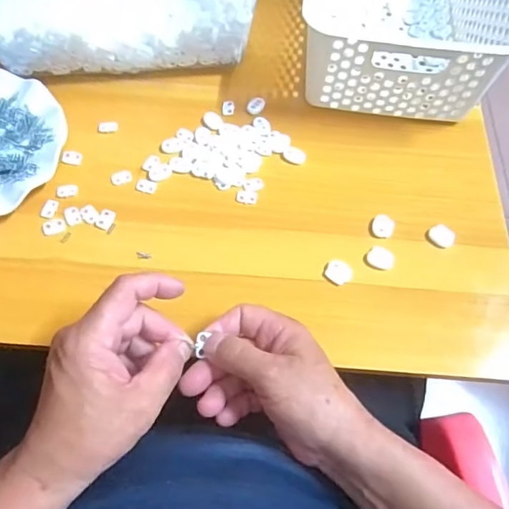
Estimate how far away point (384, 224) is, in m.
0.453
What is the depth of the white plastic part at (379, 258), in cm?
44.3
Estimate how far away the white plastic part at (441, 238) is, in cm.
45.5
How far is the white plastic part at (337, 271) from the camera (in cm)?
43.5
